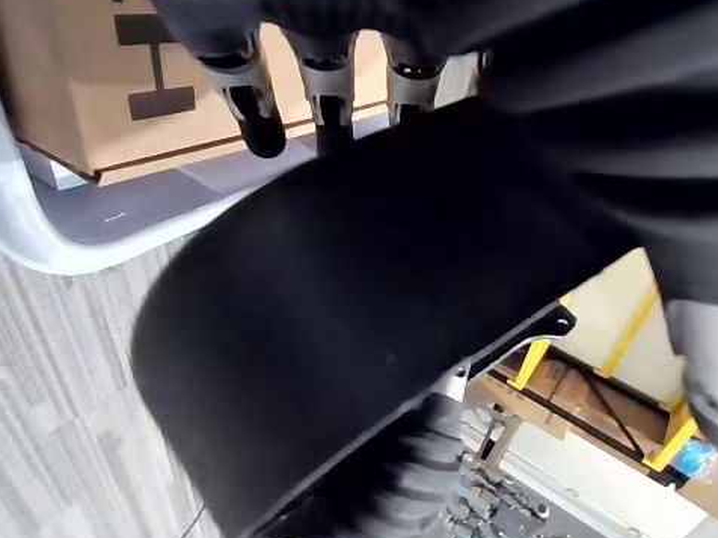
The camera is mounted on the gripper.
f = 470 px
the spot at pixel (x=332, y=302) depth ... 3.9 inches.
the spot at pixel (x=352, y=240) camera depth ... 4.0 inches.
the spot at pixel (x=328, y=514) distance from viewpoint ... 7.6 inches.
3D distance between the spot at pixel (x=352, y=240) and the spot at pixel (x=383, y=255) ... 0.3 inches.
the spot at pixel (x=383, y=255) z distance from camera ... 3.9 inches.
distance camera to the spot at pixel (x=389, y=413) ... 3.5 inches.
the spot at pixel (x=469, y=330) depth ... 3.6 inches.
